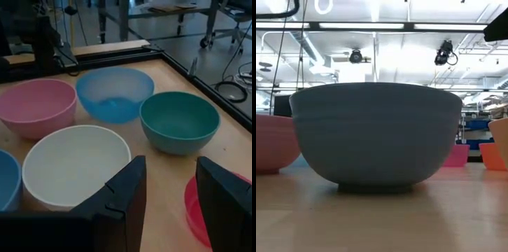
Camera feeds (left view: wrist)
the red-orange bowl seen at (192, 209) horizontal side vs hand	right
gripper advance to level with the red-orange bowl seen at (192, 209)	7.3in
